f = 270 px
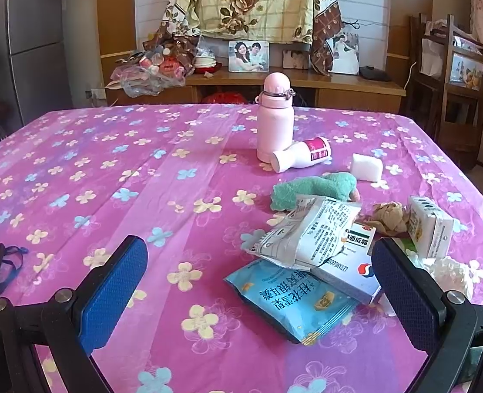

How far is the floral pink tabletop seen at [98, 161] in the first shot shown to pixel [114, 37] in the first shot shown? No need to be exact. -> 161 cm
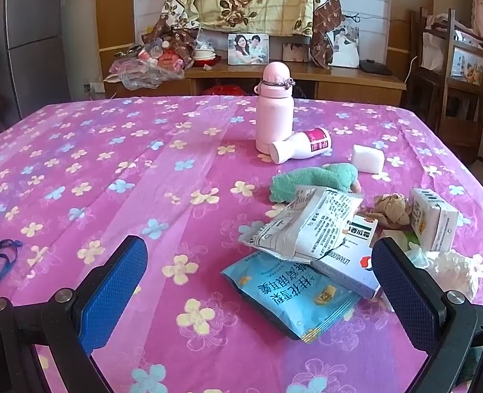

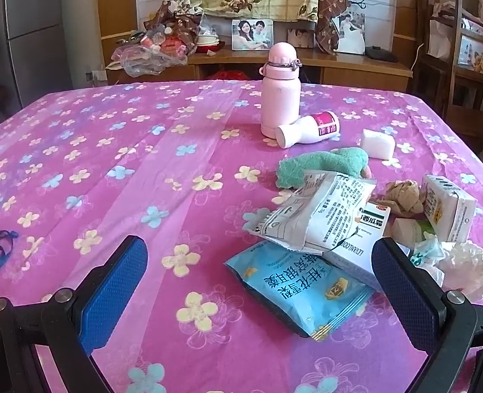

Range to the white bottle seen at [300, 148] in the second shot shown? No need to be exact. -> 46 cm
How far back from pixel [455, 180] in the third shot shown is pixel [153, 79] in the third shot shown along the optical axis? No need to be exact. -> 103 cm
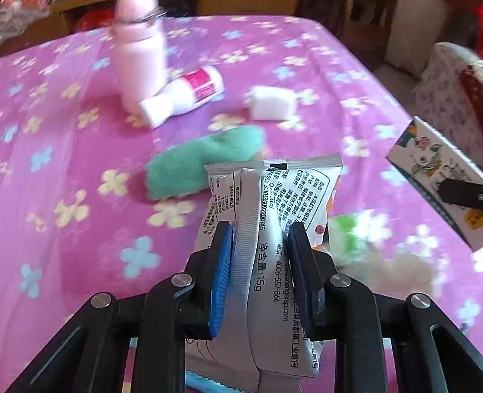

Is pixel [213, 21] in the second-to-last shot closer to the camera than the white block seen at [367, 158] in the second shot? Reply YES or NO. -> NO
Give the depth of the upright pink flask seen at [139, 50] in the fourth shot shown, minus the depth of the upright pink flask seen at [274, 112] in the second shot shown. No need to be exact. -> -18 cm
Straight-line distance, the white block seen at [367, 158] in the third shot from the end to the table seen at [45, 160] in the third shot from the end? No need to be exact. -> 69 cm
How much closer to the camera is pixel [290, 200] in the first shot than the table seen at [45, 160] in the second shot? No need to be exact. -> 13 cm
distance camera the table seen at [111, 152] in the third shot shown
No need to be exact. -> 46 cm
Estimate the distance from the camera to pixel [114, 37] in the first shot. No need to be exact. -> 157 cm
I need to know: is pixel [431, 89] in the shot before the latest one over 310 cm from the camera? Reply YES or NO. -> NO
